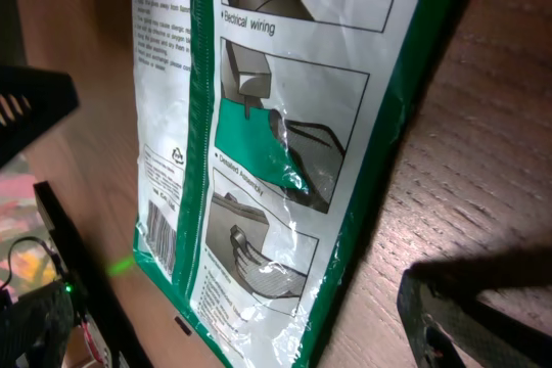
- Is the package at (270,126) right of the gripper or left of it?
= right
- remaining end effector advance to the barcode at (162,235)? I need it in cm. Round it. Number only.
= 8
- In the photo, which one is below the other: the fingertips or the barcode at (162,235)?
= The fingertips
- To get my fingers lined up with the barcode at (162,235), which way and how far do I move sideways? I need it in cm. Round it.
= left 4
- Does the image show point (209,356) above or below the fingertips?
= Below
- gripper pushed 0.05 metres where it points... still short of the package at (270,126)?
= No
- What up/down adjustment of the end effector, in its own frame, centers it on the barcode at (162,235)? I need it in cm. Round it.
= down 3
